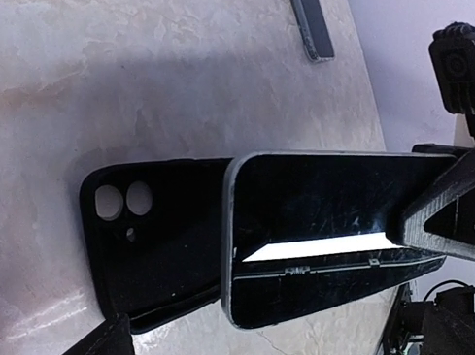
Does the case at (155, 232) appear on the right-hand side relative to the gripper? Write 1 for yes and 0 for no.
0
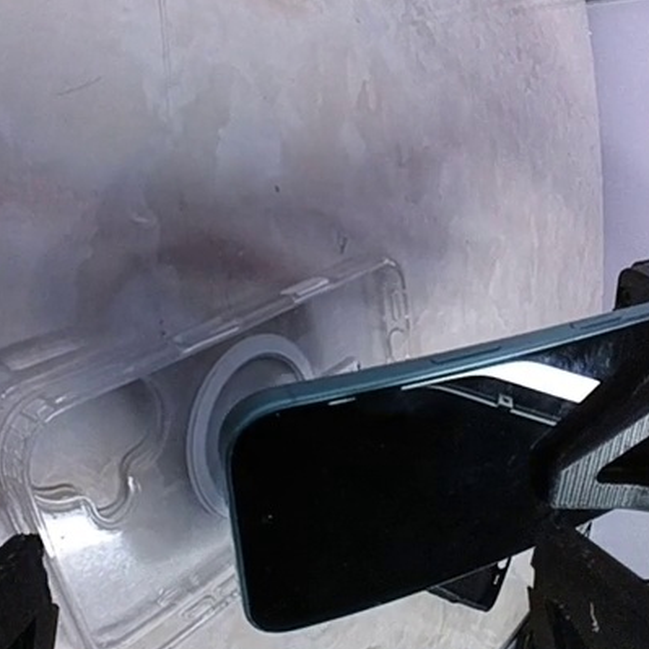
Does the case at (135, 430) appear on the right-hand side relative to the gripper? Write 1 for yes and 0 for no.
0
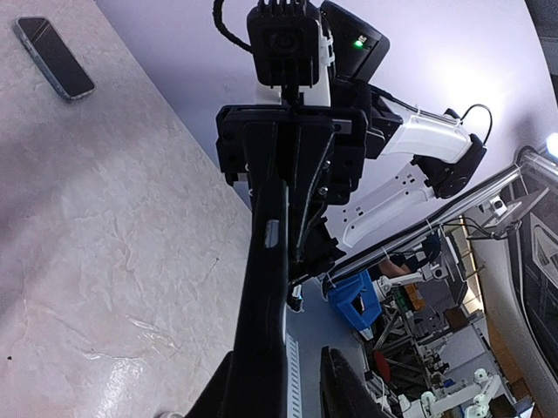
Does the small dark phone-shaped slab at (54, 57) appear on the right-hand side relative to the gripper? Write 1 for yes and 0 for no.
0
